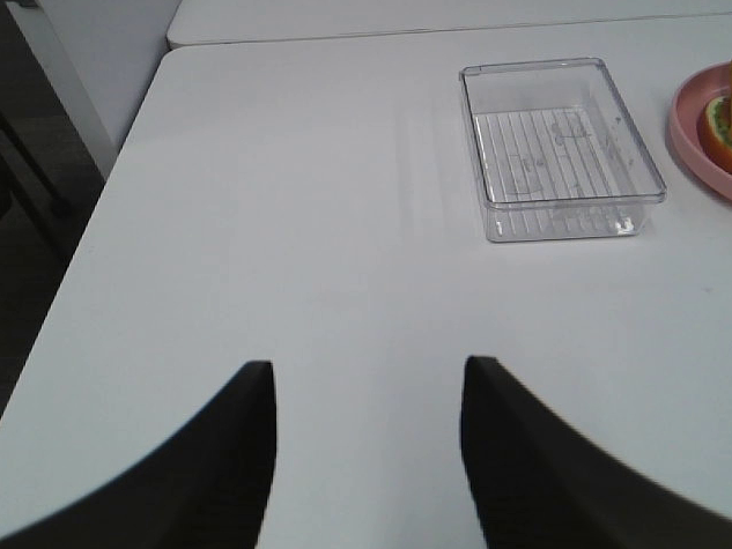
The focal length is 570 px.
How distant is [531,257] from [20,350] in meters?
1.369

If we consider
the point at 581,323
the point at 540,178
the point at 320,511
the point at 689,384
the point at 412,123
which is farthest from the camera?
the point at 412,123

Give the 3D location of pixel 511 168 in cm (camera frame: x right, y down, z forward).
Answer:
(13.4, -9.8, 52.2)

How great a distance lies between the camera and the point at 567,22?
2.201 feet

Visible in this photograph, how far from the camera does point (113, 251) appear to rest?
488 millimetres

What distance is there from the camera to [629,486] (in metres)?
0.074

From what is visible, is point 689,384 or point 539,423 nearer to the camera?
point 539,423

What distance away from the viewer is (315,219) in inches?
19.57

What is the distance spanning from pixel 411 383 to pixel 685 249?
24.6cm

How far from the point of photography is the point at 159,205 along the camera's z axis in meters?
0.521

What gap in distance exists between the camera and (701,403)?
1.223ft

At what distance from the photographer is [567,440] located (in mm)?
86

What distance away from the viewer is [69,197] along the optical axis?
1.728m

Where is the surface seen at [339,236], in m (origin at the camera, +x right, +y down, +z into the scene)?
(-0.023, -0.032, 0.483)

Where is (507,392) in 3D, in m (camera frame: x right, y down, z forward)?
(0.025, 0.020, 0.101)

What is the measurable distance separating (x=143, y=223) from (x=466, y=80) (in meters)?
0.330

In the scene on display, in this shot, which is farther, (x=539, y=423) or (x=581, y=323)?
(x=581, y=323)

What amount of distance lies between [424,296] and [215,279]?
0.555 feet

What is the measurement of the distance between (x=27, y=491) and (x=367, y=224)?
30.4cm

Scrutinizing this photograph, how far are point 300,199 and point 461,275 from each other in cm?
16.5

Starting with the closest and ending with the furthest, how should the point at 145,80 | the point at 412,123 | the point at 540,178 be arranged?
the point at 540,178 < the point at 412,123 < the point at 145,80

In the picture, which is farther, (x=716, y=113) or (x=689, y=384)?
(x=716, y=113)

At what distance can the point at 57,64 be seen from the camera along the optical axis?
51.4 centimetres
